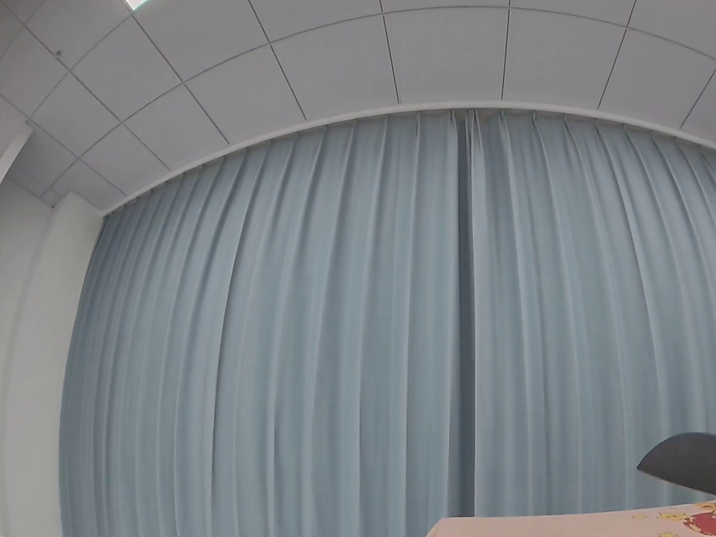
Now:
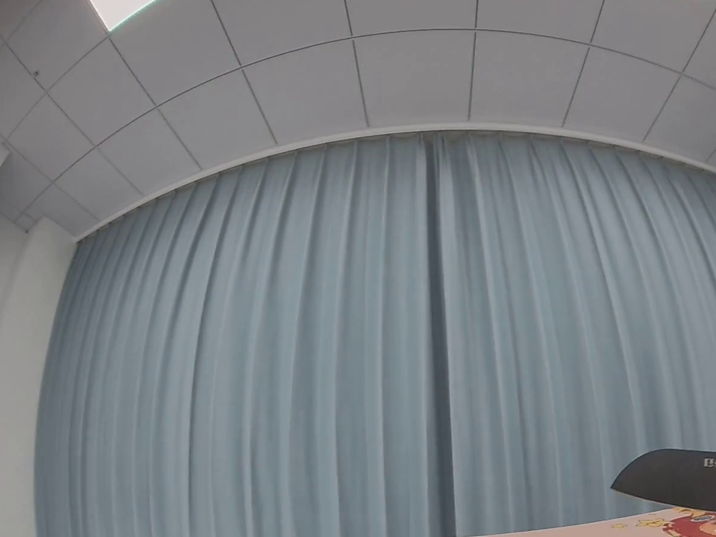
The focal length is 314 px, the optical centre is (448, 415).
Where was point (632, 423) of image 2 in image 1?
[657, 414]
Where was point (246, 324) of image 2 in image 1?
[274, 299]
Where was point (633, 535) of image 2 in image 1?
[653, 527]
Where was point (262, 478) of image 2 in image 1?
[284, 451]
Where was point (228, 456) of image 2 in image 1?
[252, 428]
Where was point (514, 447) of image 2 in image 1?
[537, 431]
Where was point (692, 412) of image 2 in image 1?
out of view
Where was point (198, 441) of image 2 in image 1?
[223, 413]
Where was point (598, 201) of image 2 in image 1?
[633, 186]
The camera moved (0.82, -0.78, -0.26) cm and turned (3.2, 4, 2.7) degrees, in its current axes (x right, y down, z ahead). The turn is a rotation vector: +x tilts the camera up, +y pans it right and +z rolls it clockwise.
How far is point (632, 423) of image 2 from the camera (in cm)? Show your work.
Match in image 1: (657, 414)
Lens distortion: too large to triangulate
Depth: about 124.0 cm
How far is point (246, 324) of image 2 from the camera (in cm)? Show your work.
Match in image 1: (274, 299)
Lens distortion: too large to triangulate
Depth: about 129.2 cm
